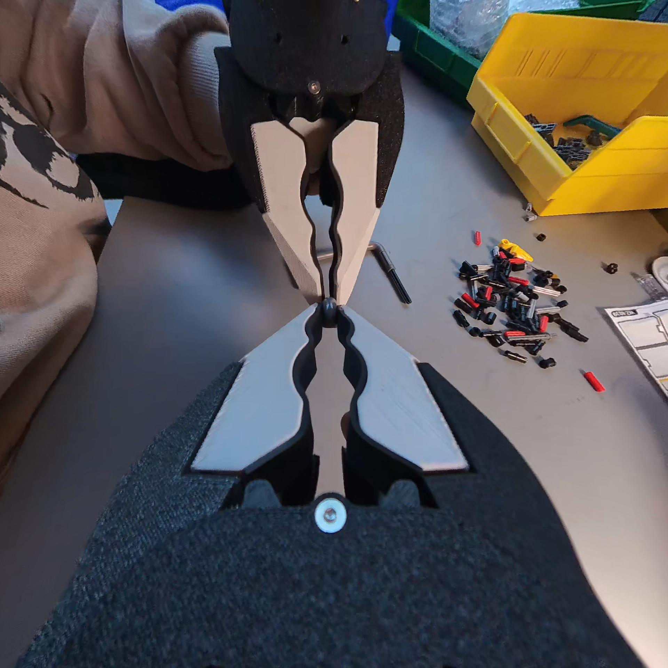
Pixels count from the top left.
| the connector seen at (328,311) depth estimate | 142 millimetres |
| the black hex key seen at (392,272) depth estimate | 245 millimetres |
| point (494,275) distance from viewpoint | 256 millimetres |
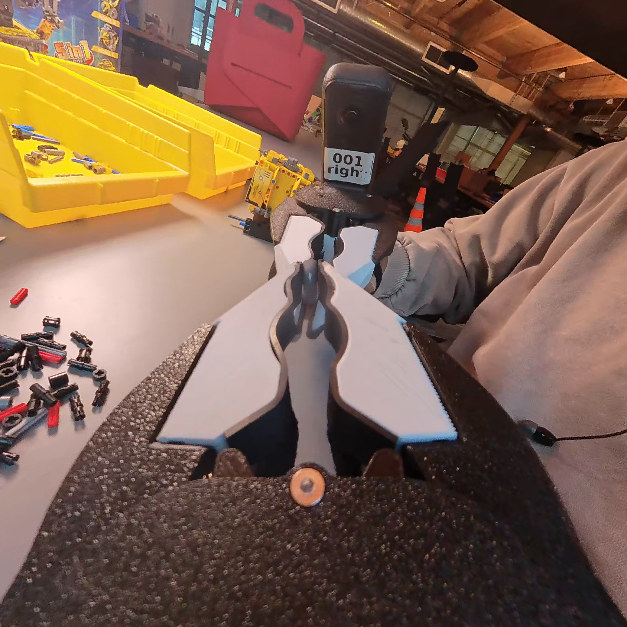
| point (228,464) depth estimate | 61 millimetres |
| the red bag seen at (260,68) depth estimate | 856 millimetres |
| the grey table seen at (133,288) distance from viewpoint | 272 millimetres |
